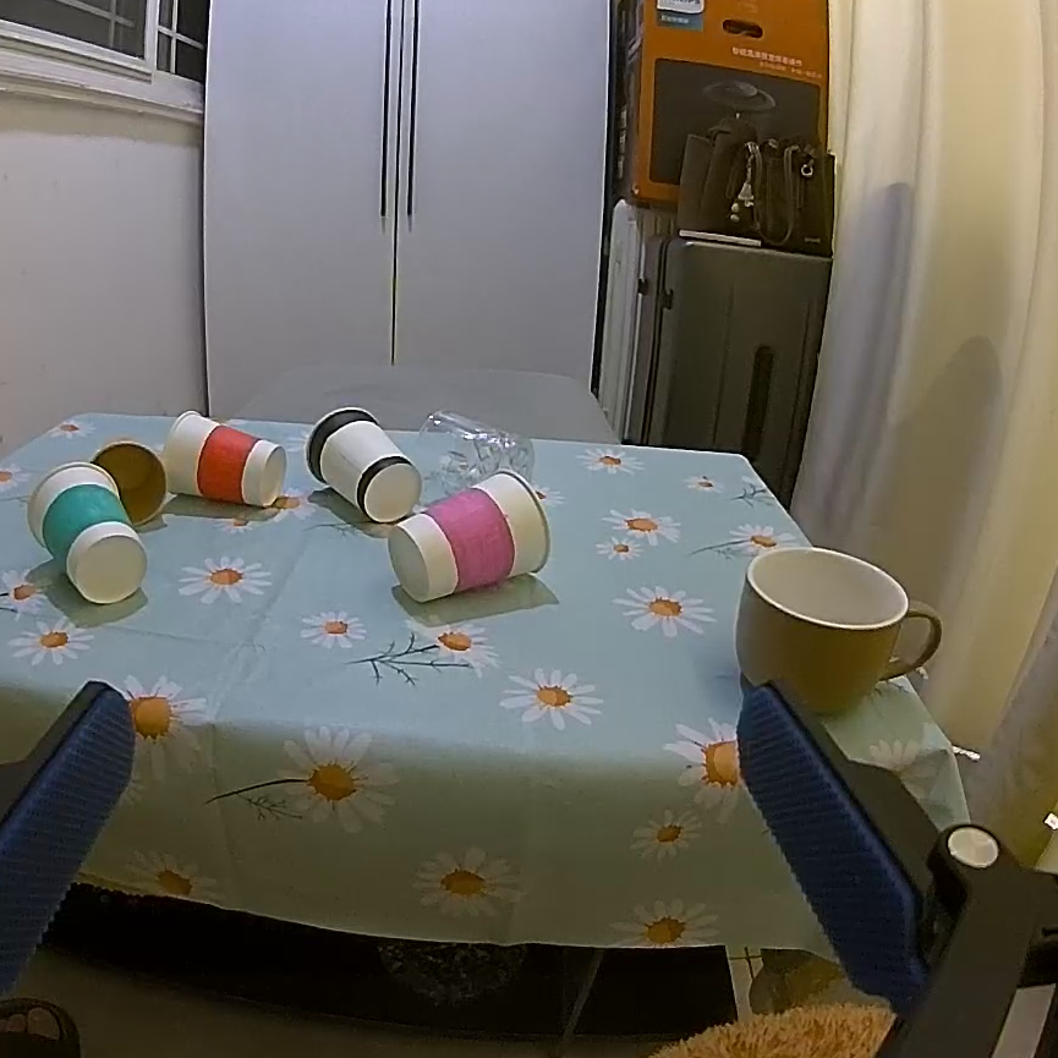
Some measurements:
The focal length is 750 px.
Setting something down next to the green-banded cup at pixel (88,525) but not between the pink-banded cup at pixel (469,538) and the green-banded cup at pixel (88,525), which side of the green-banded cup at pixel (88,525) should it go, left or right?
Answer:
left
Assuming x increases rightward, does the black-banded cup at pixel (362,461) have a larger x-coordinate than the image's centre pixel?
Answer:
no
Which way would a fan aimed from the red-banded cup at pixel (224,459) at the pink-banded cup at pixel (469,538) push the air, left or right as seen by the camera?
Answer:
right
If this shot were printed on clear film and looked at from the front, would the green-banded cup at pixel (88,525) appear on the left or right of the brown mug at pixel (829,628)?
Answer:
left
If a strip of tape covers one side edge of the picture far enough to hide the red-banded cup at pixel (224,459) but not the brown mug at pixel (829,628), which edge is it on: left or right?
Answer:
left
